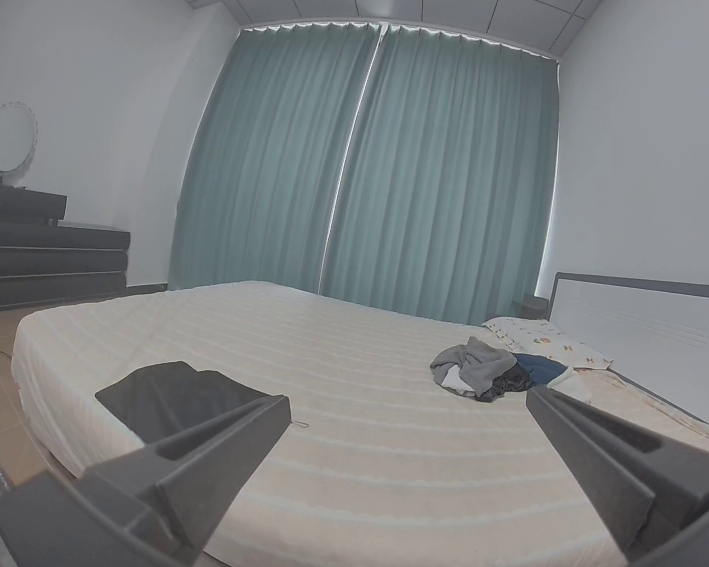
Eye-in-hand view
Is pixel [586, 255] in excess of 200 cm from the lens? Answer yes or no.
No.
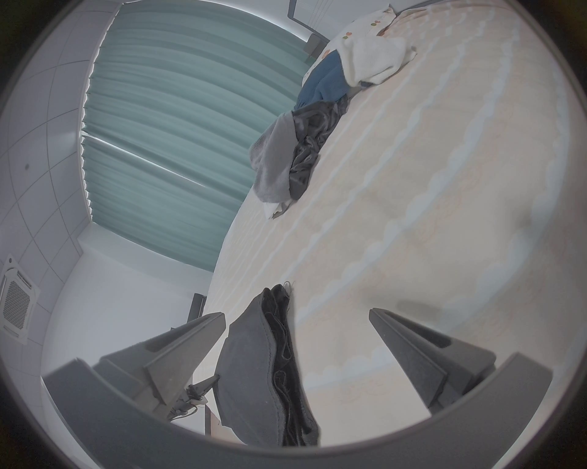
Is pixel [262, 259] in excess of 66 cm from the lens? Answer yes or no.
No.
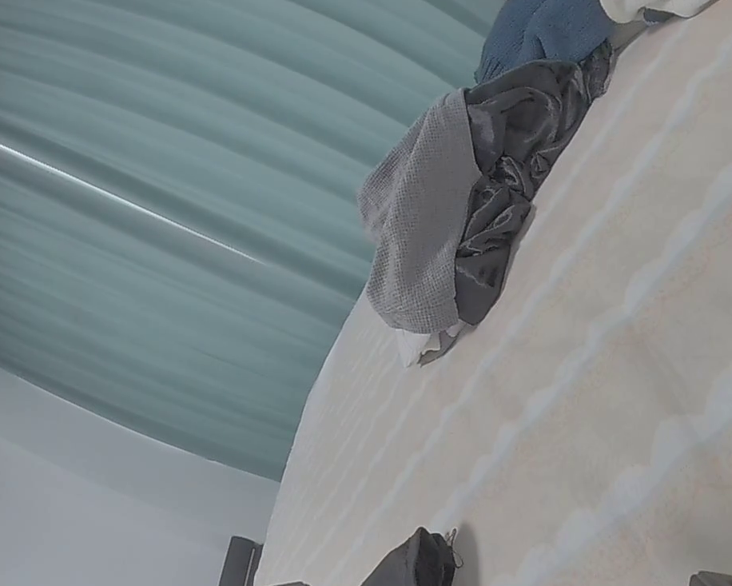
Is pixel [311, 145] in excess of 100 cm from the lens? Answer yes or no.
Yes.
